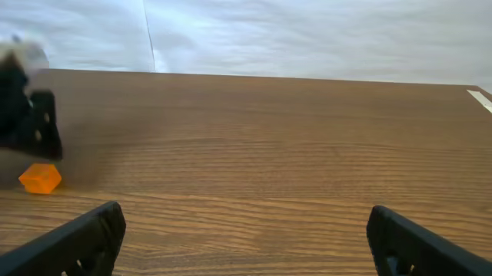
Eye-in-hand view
sideways move to the orange cube seen at (40, 179): left by 25 centimetres
depth reading for the orange cube seen at (40, 179): 30 centimetres
